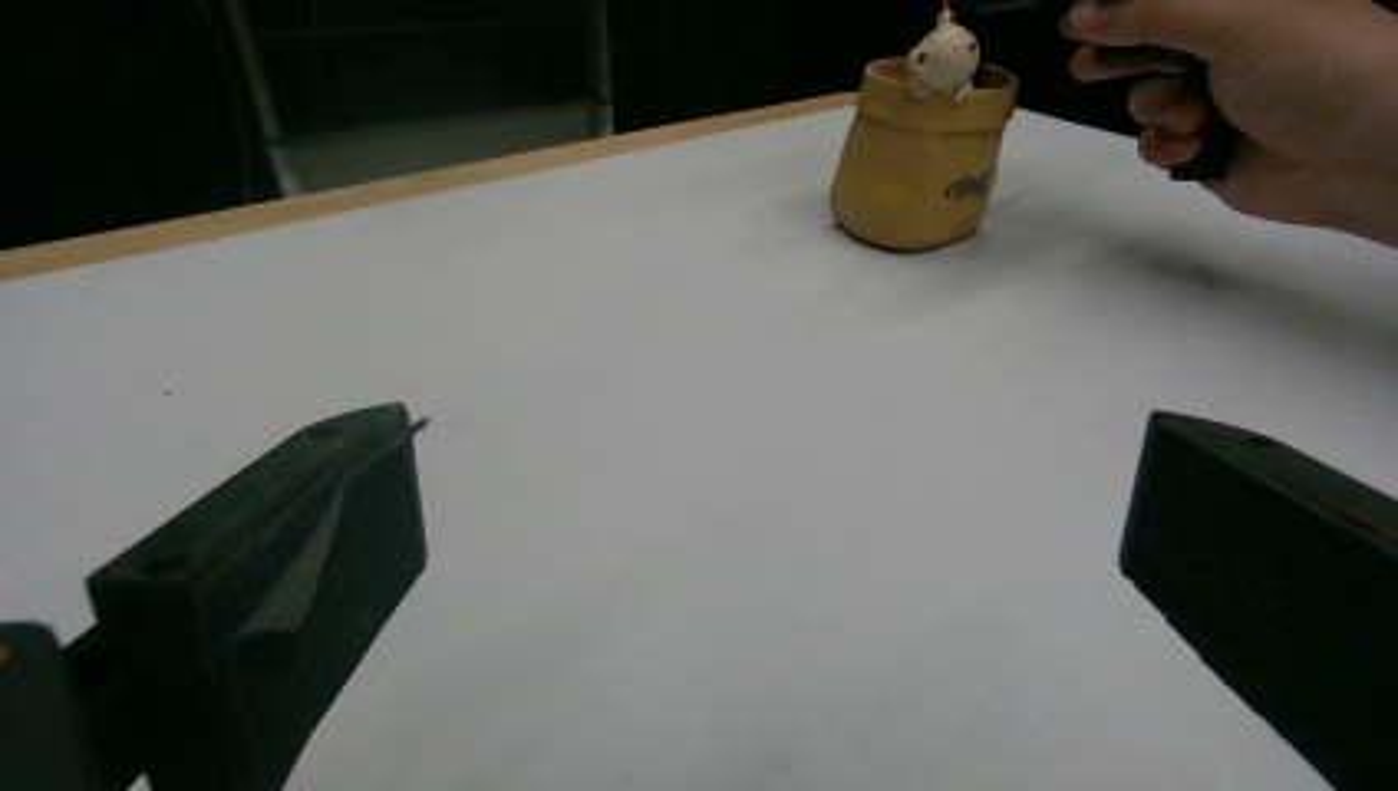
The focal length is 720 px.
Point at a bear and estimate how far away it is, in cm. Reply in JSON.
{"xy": [947, 60], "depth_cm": 30.1}
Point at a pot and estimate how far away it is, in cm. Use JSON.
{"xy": [921, 156], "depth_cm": 33.0}
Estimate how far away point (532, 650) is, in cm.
16.9
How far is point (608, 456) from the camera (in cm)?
22.7
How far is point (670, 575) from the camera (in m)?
0.189
